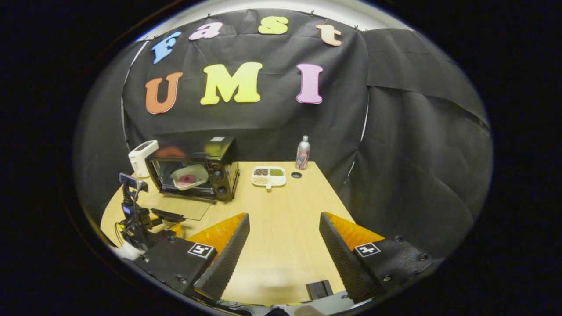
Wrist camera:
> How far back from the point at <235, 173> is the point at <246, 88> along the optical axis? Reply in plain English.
Approximately 9.4 cm.
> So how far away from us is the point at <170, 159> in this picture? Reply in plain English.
Looks like 38.5 cm.
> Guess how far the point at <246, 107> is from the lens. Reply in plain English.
Estimated at 71.7 cm.
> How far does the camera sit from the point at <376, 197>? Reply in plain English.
Roughly 74.1 cm from the viewpoint.
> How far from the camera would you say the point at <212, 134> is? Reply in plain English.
Close to 74.4 cm.
